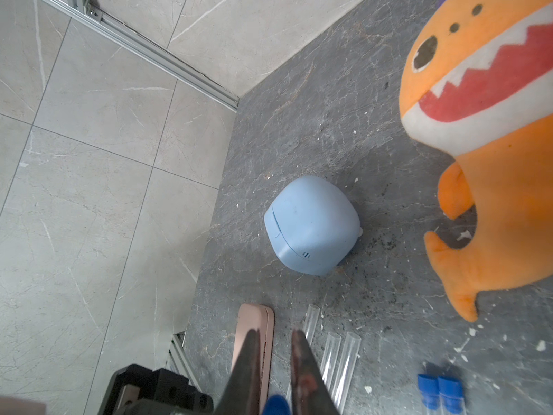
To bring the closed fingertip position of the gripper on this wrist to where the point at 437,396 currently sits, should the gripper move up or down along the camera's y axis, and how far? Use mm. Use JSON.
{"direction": "down", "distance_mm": 91}

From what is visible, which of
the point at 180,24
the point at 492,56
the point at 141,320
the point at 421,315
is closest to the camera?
the point at 492,56

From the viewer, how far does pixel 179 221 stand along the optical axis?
2.287 ft

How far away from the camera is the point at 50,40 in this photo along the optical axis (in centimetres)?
54.5

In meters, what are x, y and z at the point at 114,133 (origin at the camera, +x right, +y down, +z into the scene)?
(-0.422, -0.180, 0.612)

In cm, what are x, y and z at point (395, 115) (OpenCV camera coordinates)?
(14.7, -10.6, 28.4)

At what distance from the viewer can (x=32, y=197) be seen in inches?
20.62

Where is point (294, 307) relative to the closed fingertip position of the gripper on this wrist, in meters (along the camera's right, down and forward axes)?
(0.024, 0.087, 0.248)

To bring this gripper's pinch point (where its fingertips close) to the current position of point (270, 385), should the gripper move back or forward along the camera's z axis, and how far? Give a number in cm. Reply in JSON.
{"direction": "back", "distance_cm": 3.1}

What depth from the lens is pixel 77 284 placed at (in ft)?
1.856

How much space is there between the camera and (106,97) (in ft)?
1.981

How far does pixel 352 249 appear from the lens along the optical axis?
289mm

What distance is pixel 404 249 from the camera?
0.783 feet

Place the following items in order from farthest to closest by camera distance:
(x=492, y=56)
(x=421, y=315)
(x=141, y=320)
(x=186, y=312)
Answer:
(x=186, y=312) > (x=141, y=320) > (x=421, y=315) > (x=492, y=56)

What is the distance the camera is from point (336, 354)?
27.1cm

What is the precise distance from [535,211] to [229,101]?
0.778 meters

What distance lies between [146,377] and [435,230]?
25.9 cm

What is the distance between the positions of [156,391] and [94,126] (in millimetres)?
655

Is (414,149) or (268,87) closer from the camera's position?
(414,149)

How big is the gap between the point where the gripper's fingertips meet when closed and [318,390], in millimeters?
34

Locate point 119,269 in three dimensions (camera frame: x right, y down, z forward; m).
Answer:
(-0.411, 0.153, 0.613)

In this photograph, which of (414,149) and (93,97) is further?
(93,97)

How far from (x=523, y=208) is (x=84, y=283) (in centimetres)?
77.5

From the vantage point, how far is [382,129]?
294 millimetres

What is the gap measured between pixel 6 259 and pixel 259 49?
0.711 metres

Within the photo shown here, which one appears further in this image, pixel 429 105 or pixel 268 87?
pixel 268 87

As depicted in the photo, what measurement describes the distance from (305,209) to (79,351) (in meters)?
0.681
